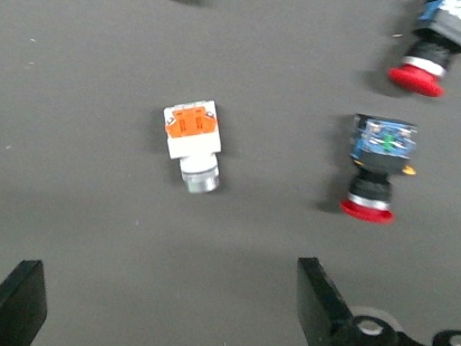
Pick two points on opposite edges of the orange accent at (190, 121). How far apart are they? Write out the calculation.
True size ≈ 3.4 cm
Endpoints: (167, 125), (214, 118)
Size in pixels = √((214 - 167)² + (125 - 118)²) = 48 px
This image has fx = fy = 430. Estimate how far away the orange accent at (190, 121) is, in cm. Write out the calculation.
Distance = focal length · true size / size in pixels = 430 · 3.4 / 48 = 30.5 cm
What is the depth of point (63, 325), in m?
0.37
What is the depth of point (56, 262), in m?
0.36
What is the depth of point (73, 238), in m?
0.35
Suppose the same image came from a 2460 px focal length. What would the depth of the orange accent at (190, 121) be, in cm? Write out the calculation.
Distance = focal length · true size / size in pixels = 2460 · 3.4 / 48 = 174.2 cm
